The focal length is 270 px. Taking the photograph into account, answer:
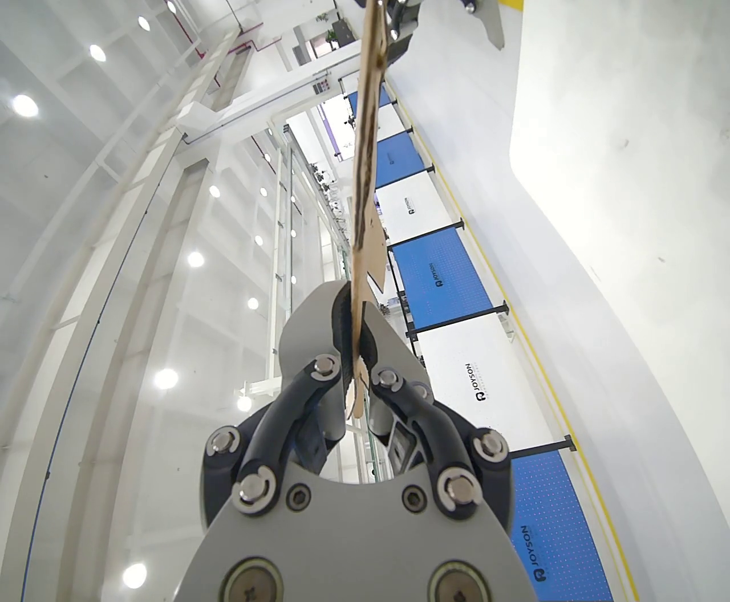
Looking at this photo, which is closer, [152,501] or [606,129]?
[606,129]

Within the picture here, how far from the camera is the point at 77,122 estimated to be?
4.92 m

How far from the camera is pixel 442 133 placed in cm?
329.6

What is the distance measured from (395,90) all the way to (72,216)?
6.96 m

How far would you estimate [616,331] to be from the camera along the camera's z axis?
142.3 cm

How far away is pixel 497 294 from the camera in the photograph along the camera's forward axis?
3157mm

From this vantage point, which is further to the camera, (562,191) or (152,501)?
(152,501)

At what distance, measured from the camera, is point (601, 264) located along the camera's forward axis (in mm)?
450

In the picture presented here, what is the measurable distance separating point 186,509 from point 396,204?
645.4 cm

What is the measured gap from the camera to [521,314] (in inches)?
105.53

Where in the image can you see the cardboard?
[366,142]

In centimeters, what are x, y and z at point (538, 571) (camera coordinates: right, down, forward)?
(139.0, 199.7, 186.9)

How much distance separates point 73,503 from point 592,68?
667.0 cm

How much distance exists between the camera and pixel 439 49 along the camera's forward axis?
2.53 metres

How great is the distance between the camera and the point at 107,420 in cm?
452.3

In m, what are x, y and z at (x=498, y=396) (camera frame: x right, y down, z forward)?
(1.425, 0.875, 2.677)

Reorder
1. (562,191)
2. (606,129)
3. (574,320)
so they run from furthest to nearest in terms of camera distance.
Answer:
(574,320) > (562,191) > (606,129)

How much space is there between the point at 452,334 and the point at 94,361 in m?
6.00
